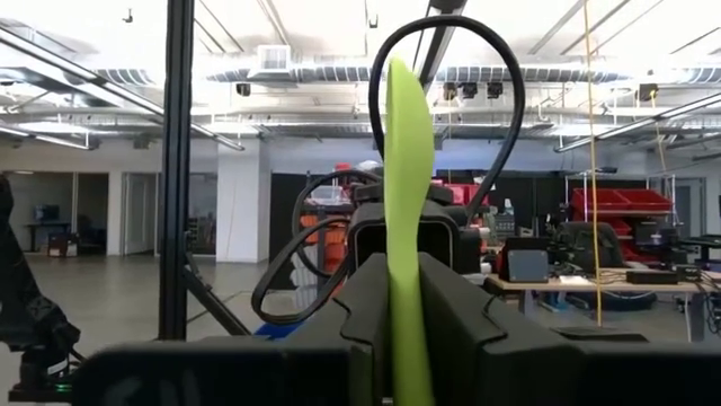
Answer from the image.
1. Need the farther of point (221, 244) and point (338, 42) from the camera.
point (221, 244)
2. How far off is point (67, 364) from whoever took this picture?
~66 centimeters
3. Depth comparison between point (531, 271) and point (522, 149): which is farther?
point (522, 149)
4. What is the depth value of point (608, 259)?
~271 centimeters
5. Point (67, 364) and point (221, 244): distance?
~461 centimeters
6. What distance is point (224, 69) from the camera at?
~379 centimeters
7. how far point (338, 42) from point (224, 69)
~122 centimeters
